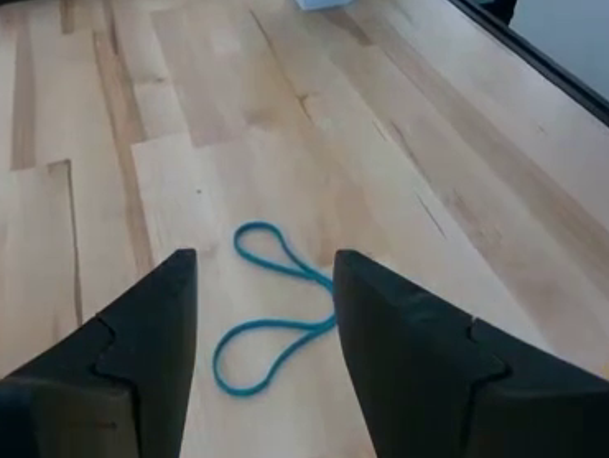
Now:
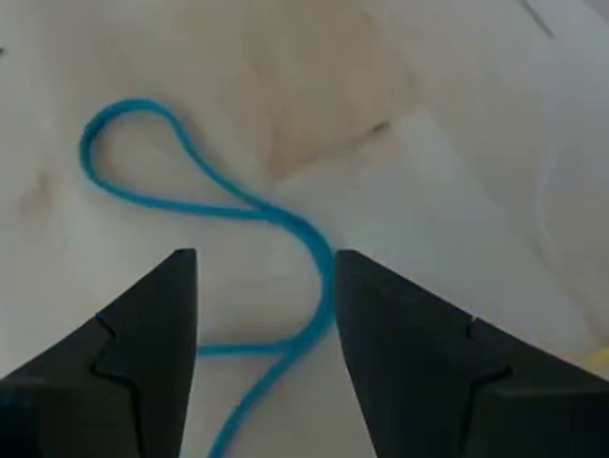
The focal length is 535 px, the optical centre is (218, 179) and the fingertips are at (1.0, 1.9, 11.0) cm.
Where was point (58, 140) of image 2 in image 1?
[222, 232]
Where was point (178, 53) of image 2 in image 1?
[284, 209]
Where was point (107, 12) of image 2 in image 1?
[253, 187]
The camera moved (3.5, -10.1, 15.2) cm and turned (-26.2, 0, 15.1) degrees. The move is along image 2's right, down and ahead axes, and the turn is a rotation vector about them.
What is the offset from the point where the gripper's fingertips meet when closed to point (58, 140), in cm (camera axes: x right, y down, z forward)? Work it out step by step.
Match in image 1: (222, 232)
Lens distortion: small
With the camera's turn undone = (222, 232) rotated by (26.2, 0, -15.1) degrees = (203, -22)
Disparity in y = -22 - 140 = -162 px
Pixels from centre = -22 - 179 = -201 px
Depth = (focal length × move down - pixels from centre × move ahead) / disparity = (535 × (-10.1) - (-201) × 15.2) / (-162) = (-5403.5 - (-3055.2)) / (-162) = -2348.3 / (-162) = 14.5 cm
Right of the camera = (x - centre x) × depth / focal length = (58 - 218) × 14.5 / 535 = -4.3 cm
Down from the camera = (y - centre y) × depth / focal length = (140 - 179) × 14.5 / 535 = -1.1 cm
From the fingertips = (right, down, depth) - fingertips = (-4.3, -1.1, 14.5) - (1.0, 1.9, 11.0) = (-5.3, -3.0, 3.5) cm
If I closed now, would that point be between the fingertips? no
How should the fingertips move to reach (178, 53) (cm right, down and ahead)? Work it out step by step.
Match in image 1: (284, 209)
Lens distortion: small
With the camera's turn undone = (284, 209) rotated by (26.2, 0, -15.1) degrees = (262, -66)
Disparity in y = -66 - 53 = -119 px
Pixels from centre = -66 - 179 = -245 px
Depth = (focal length × move down - pixels from centre × move ahead) / disparity = (535 × (-10.1) - (-245) × 15.2) / (-119) = (-5403.5 - (-3724)) / (-119) = -1679.5 / (-119) = 14.1 cm
Right of the camera = (x - centre x) × depth / focal length = (178 - 218) × 14.1 / 535 = -1.1 cm
Down from the camera = (y - centre y) × depth / focal length = (53 - 179) × 14.1 / 535 = -3.3 cm
From the fingertips = (right, down, depth) - fingertips = (-1.1, -3.3, 14.1) - (1.0, 1.9, 11.0) = (-2.1, -5.2, 3.1) cm
If I closed now, would that point be between the fingertips? no
